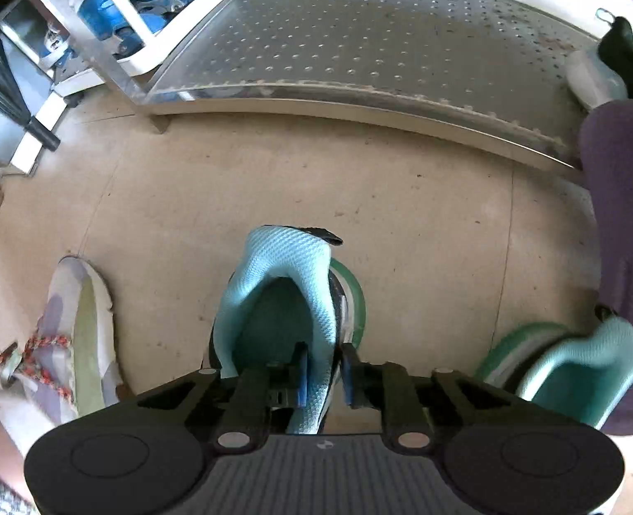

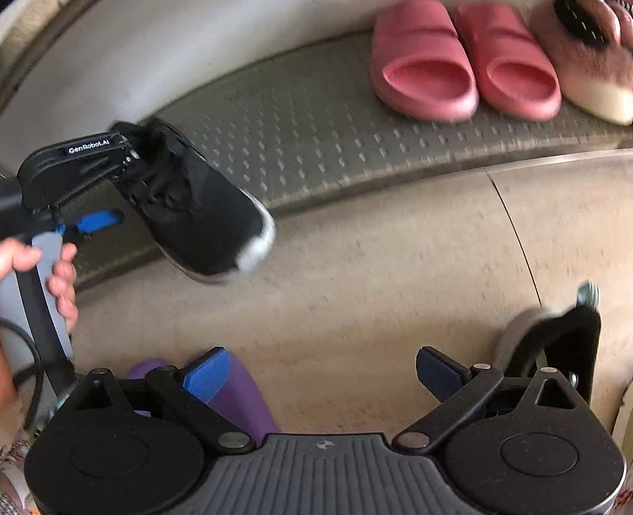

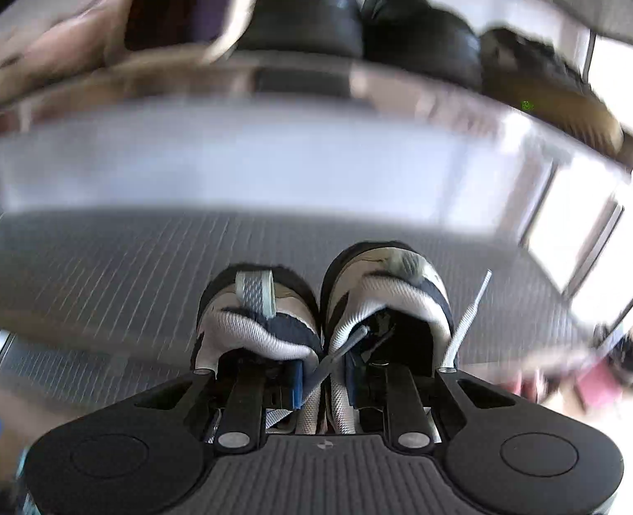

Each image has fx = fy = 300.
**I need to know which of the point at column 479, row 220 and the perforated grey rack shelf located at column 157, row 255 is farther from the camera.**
point at column 479, row 220

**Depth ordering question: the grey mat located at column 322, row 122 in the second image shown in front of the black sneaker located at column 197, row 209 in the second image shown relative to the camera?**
No

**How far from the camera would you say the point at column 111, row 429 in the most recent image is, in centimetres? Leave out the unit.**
4.8

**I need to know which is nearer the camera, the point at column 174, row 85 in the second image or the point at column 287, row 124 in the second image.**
point at column 287, row 124 in the second image

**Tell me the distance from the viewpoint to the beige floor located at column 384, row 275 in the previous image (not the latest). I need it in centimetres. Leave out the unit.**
29.8

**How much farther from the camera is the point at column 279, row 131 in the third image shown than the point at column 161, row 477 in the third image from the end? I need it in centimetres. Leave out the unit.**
41.8

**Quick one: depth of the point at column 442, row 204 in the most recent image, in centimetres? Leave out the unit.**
53.7

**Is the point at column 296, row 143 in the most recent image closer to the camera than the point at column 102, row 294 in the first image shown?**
No

